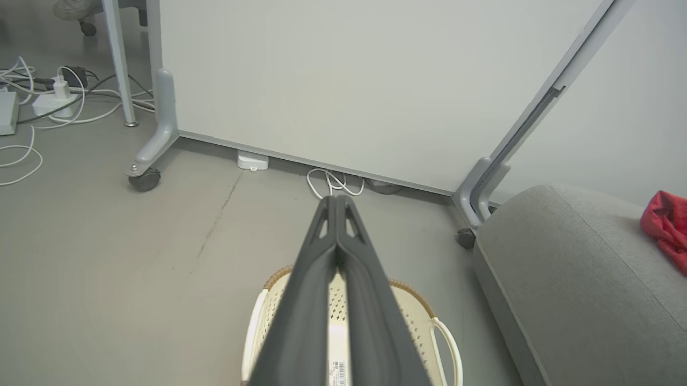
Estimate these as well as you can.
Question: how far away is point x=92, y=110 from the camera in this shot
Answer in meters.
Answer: roughly 0.815 m

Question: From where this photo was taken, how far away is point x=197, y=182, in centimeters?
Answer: roughly 71.4 cm

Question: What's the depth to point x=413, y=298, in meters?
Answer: roughly 0.459 m

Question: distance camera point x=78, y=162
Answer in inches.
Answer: roughly 25.3 in

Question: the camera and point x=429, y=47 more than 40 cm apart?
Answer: yes

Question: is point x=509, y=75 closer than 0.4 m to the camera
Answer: no

